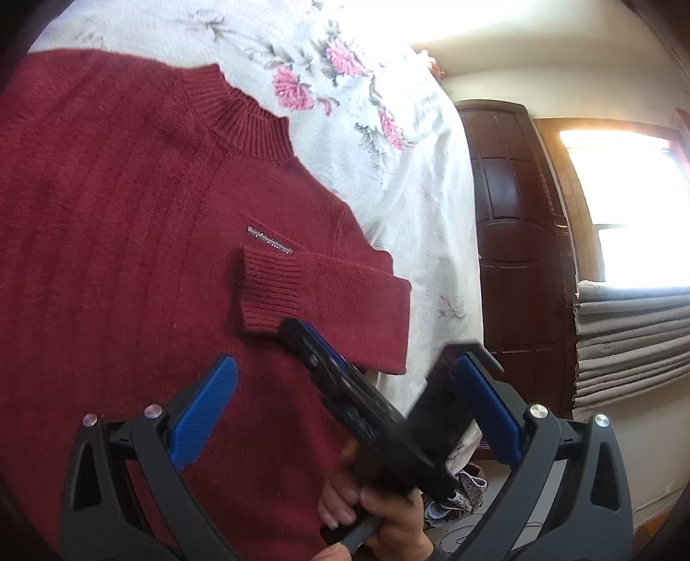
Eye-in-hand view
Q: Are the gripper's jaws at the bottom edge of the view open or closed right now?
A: They're open.
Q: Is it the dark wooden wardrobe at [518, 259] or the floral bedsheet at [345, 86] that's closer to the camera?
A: the floral bedsheet
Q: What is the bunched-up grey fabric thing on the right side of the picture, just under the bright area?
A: A window shade
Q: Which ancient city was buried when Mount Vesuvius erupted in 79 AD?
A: The Roman city of Pompeii was buried by that eruption, along with nearby towns such as Herculaneum.
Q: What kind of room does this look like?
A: It looks like a bedroom, with a bed, a window and wooden furniture.
